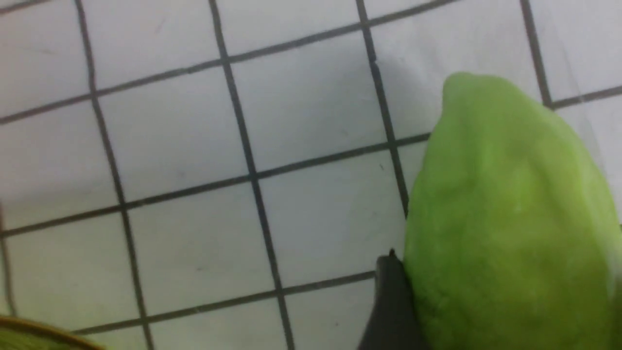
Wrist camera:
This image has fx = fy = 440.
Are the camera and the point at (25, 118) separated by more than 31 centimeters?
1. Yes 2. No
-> 2
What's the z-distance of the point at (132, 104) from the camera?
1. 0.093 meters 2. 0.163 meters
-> 2
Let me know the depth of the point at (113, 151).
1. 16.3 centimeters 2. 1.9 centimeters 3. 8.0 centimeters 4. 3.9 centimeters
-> 1
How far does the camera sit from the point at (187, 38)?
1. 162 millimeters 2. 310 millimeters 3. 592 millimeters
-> 1
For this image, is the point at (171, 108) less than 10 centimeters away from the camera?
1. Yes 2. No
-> 2
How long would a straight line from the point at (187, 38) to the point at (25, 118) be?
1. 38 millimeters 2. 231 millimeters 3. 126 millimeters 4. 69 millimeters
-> 4
